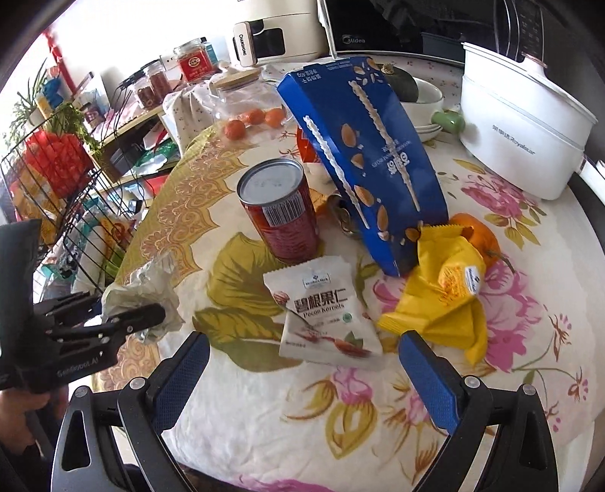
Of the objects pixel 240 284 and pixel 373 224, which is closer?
pixel 373 224

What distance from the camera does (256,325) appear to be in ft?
0.611

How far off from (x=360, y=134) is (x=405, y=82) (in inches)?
8.36

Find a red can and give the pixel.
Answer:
(280,212)

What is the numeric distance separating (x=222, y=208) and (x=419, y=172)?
227mm

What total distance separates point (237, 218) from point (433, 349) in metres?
0.239

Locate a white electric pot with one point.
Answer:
[524, 128]

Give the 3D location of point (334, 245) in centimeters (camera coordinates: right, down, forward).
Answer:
(3.0, 0.0, 22.0)

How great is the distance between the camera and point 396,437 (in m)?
0.113

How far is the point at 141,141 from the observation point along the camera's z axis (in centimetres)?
73.1

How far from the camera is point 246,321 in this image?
190mm

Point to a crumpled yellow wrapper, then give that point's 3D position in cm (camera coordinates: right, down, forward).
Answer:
[444,299], at (10.3, 3.7, 14.5)

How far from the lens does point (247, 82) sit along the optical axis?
0.299m

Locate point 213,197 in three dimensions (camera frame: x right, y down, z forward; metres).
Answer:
(-0.122, -0.069, 0.304)

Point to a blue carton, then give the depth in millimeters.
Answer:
(364, 159), 149 millimeters

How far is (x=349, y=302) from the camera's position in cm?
17.3

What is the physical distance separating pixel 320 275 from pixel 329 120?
0.112 meters

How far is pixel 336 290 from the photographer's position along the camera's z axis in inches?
6.91

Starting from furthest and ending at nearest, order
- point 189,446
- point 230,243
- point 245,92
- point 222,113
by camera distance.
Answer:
point 222,113, point 245,92, point 230,243, point 189,446

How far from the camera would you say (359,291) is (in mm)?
189

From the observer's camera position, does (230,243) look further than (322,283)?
Yes

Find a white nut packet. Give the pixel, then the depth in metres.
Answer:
(325, 308), 0.173 metres
